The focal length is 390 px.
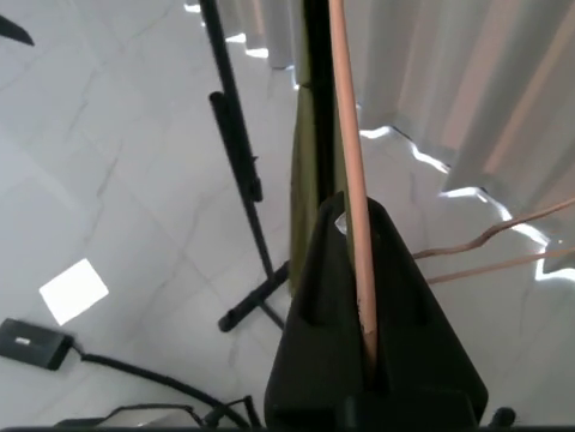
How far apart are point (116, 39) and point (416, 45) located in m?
1.51

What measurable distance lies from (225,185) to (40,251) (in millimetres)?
647

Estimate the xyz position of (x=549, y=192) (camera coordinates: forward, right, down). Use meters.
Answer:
(1.075, 0.769, -0.069)

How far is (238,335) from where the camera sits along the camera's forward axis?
1.14m

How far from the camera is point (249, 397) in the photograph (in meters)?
1.04

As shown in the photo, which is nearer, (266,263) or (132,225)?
(266,263)

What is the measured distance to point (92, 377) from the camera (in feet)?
3.65

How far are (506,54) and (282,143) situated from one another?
2.726 feet

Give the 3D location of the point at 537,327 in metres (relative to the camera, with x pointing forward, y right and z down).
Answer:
(1.070, 0.730, 0.324)

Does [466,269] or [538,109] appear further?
[466,269]

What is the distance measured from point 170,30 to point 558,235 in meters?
1.92

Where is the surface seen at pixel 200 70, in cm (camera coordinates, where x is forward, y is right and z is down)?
(179.3, -38.9, -66.1)

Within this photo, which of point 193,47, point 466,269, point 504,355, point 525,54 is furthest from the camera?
point 193,47

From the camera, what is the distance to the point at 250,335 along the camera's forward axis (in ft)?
3.74

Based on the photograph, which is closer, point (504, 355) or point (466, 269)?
point (504, 355)

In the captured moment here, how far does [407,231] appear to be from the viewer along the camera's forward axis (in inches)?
50.35

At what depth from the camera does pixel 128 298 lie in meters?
1.23

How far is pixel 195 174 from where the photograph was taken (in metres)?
1.48

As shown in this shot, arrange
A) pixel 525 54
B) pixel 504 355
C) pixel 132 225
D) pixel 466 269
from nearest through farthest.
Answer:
pixel 525 54 → pixel 504 355 → pixel 466 269 → pixel 132 225

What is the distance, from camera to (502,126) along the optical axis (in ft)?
3.55

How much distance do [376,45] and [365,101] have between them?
217 mm

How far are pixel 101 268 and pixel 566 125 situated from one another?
4.631 ft

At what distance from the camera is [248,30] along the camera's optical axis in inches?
68.76
